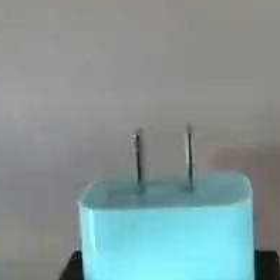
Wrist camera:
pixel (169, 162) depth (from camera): 20.0 cm
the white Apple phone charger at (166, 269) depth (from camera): 13.1 cm
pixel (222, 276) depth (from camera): 13.0 cm
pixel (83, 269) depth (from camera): 14.4 cm
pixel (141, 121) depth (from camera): 20.2 cm
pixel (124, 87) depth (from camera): 20.2 cm
